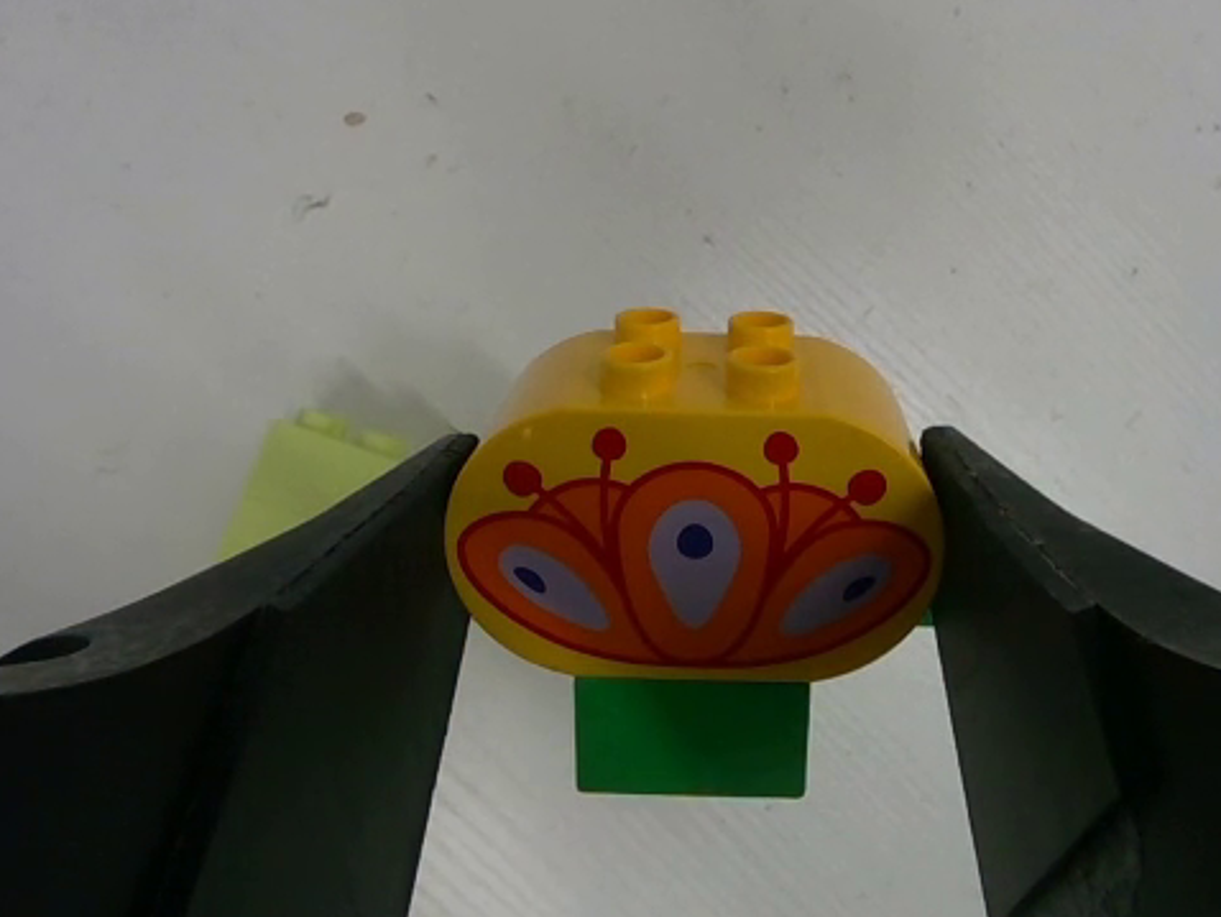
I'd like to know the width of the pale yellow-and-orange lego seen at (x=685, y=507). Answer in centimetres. Approximately 5.9cm.
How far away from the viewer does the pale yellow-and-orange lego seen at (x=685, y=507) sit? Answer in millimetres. Close to 123mm.
